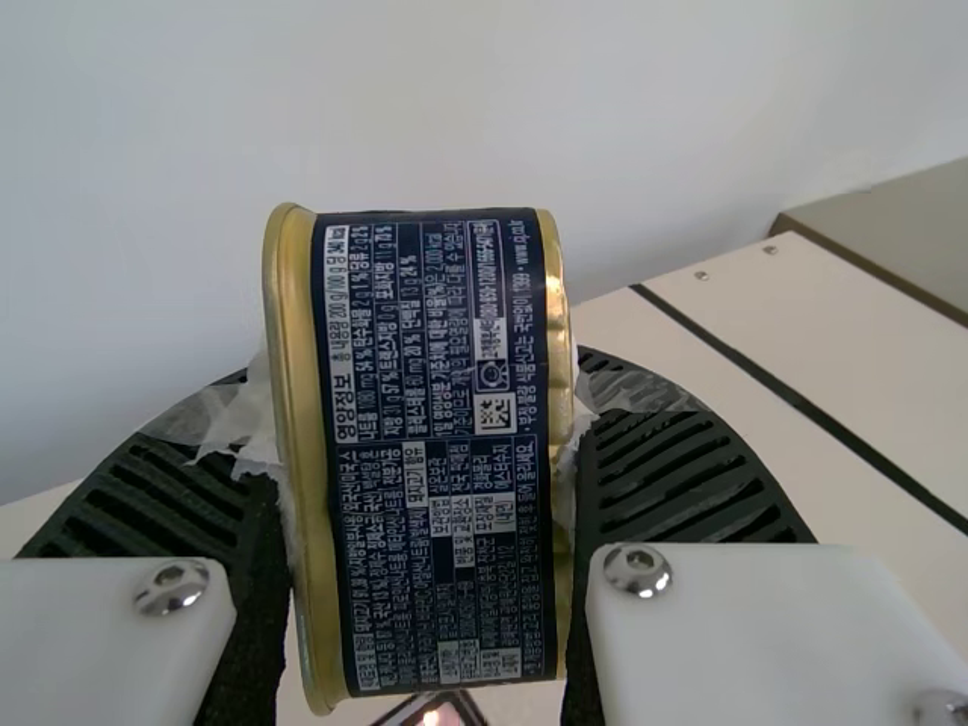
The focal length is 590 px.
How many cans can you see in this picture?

There is one can.

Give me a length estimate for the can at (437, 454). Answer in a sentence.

Measured along its longest side, the can at (437, 454) is about 8.2 cm.

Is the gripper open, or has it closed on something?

The gripper is closed around a can.

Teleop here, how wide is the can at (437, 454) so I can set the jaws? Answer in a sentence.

The span of the can at (437, 454) from edge to edge is 4.6 cm.

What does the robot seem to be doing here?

It seems to be gripping an item and holding it up in front of the camera.

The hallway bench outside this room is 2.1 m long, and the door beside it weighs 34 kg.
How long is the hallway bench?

The hallway bench is 2.1 m long.

